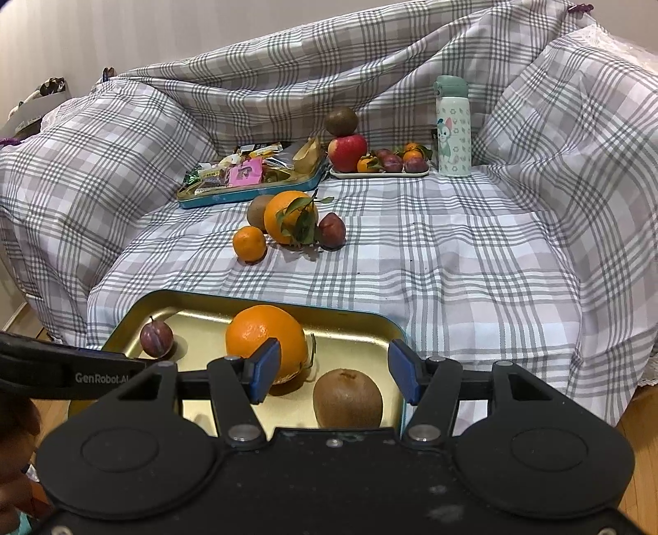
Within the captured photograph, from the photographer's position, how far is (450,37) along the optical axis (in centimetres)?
44.3

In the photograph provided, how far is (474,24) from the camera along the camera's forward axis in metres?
0.394

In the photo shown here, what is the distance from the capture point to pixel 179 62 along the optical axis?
1.744 ft

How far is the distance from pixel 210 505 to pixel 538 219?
455 mm

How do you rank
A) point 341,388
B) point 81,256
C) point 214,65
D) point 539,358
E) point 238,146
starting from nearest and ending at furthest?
1. point 341,388
2. point 539,358
3. point 81,256
4. point 214,65
5. point 238,146

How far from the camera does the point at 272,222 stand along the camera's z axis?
37.3cm

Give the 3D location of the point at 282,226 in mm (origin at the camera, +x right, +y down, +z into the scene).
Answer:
(-62, -50, 347)

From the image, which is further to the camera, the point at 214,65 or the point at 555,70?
the point at 214,65

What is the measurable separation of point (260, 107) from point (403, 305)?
0.530m

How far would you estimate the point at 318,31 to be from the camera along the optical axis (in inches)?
18.89

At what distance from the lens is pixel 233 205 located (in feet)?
1.775

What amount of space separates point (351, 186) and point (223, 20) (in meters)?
0.517

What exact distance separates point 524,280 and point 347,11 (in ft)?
1.984

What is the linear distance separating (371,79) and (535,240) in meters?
0.437

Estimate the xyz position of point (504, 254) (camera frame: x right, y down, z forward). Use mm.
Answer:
(201, -19, 330)

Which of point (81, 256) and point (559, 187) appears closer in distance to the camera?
point (559, 187)

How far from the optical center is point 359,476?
4.5cm

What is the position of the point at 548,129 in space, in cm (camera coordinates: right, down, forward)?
(30.7, -20.4, 33.3)

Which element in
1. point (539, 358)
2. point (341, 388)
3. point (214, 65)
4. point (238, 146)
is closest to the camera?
point (341, 388)

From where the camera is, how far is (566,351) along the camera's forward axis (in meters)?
0.222

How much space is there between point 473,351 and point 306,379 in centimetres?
15.3

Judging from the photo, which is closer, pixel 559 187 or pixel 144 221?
pixel 559 187

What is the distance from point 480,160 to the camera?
1.731ft
